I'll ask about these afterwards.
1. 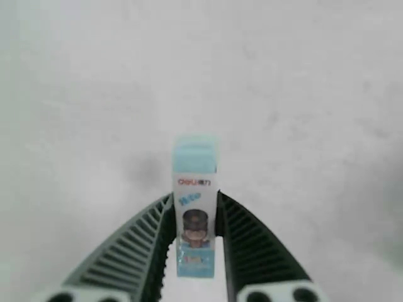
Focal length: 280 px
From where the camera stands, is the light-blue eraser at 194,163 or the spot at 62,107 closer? the light-blue eraser at 194,163
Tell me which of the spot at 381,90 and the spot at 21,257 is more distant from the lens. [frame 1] the spot at 21,257
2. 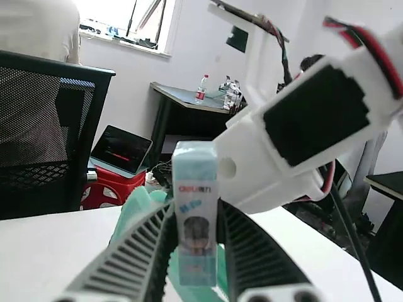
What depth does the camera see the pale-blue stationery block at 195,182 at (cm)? 11.3 centimetres
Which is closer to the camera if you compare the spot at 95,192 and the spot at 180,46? the spot at 95,192
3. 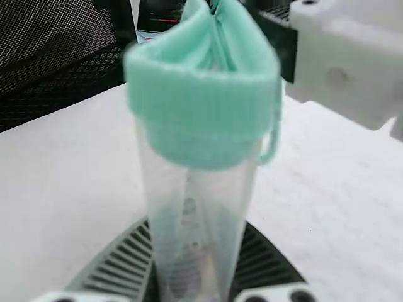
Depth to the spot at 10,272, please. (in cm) 23.6 centimetres
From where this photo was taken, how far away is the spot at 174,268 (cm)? 10.0 centimetres
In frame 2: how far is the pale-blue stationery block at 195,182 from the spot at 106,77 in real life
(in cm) 57.3 centimetres
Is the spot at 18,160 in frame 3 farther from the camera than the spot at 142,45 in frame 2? no
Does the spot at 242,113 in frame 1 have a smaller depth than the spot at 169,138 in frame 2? yes
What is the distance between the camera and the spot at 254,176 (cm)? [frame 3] 28.1 centimetres
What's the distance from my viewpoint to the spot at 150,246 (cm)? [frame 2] 9.9 centimetres
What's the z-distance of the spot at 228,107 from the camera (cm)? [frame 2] 215.6 centimetres
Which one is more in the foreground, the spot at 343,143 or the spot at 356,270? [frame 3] the spot at 356,270
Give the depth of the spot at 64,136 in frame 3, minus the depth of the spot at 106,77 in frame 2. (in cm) -27.9 centimetres
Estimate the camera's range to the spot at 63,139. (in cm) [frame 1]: 16.4 centimetres
